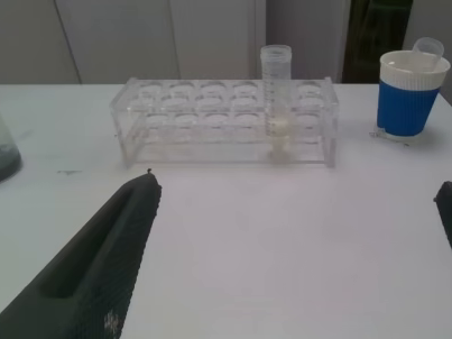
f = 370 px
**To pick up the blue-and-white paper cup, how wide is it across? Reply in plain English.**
Measured across, the blue-and-white paper cup comes to 63 millimetres.

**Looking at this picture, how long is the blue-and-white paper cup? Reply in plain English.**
Lengthwise, the blue-and-white paper cup comes in at around 101 millimetres.

